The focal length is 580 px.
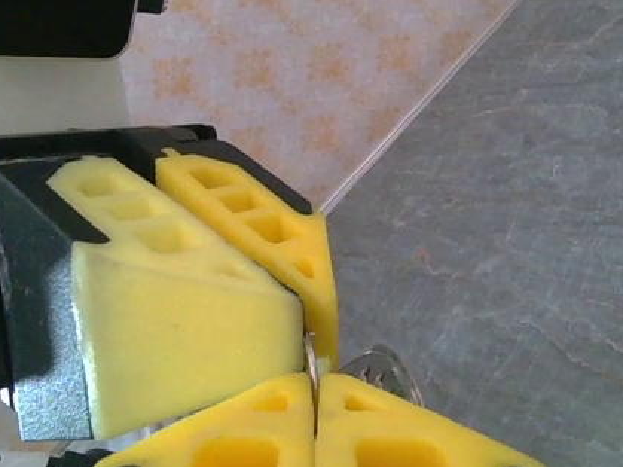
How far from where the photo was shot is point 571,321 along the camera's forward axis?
0.401 meters

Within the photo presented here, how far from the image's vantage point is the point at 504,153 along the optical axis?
541 mm

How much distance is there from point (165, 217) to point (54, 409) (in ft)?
0.134

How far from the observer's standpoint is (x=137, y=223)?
10.8 cm

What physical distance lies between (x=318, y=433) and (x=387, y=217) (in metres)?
0.544

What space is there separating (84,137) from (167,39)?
54.9cm

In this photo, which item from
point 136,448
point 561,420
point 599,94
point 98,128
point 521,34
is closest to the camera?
point 136,448

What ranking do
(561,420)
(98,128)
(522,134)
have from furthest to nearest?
(522,134)
(561,420)
(98,128)

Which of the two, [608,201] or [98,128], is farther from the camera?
[608,201]

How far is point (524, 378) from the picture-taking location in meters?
0.403

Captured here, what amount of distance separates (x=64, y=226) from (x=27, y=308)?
0.024 metres

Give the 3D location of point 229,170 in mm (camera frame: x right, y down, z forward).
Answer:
(-20, -15, 139)

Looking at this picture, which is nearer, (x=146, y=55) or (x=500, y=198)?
(x=500, y=198)

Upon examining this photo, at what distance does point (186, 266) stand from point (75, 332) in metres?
0.022

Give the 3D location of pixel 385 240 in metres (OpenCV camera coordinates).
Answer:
(0.075, 0.006, 0.589)

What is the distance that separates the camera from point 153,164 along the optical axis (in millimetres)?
136

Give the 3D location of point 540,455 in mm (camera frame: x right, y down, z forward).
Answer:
(141, 136, 366)

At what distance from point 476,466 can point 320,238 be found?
0.063 m

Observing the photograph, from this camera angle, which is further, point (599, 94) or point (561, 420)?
point (599, 94)

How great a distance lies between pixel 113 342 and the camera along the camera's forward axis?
0.098 metres

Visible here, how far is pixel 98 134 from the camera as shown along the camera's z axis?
0.483 feet

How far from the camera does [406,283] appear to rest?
53.3 cm

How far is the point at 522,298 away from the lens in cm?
43.9
